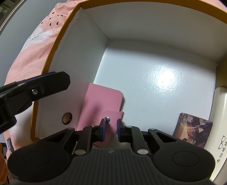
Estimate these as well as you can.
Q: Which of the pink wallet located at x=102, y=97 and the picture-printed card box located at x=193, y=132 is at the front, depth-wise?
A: the picture-printed card box
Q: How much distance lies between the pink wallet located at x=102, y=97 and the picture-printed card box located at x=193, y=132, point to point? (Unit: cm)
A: 15.4 cm
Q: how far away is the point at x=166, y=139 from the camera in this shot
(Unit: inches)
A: 2.7 in
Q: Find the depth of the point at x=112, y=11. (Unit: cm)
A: 12.7 cm
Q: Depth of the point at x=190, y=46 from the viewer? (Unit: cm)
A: 13.5 cm
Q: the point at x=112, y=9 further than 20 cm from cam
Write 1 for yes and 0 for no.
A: 0
